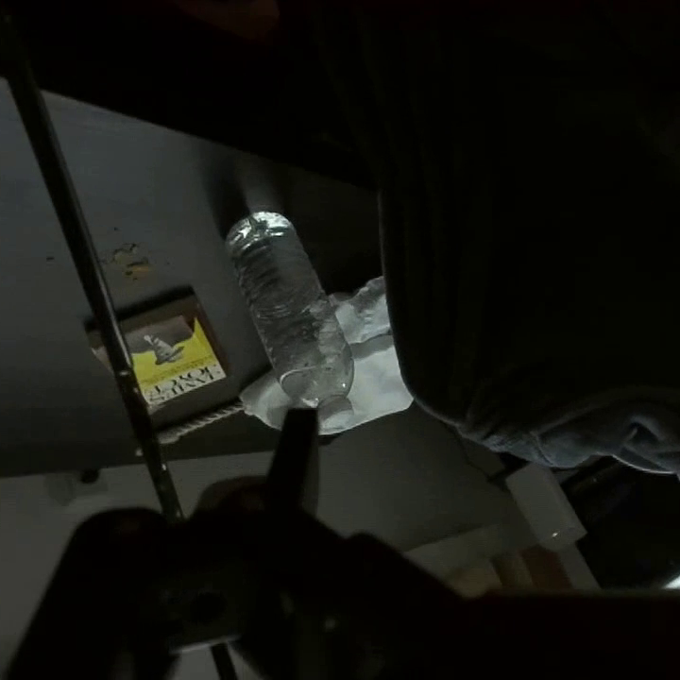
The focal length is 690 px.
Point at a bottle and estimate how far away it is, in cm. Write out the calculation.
Location: (298, 329)
Opposite edges: (256, 327), (326, 298)
Span in the image = sqrt((326 - 256)**2 + (327 - 298)**2) = 76 px
True span ~ 6.1 cm
Depth = focal length * true span / span in the image = 690 * 6.1 / 76 = 55.4 cm
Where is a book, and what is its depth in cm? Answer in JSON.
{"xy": [168, 336], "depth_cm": 65.9}
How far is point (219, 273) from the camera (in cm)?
63.5
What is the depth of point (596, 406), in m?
0.559
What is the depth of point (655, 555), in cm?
169.4
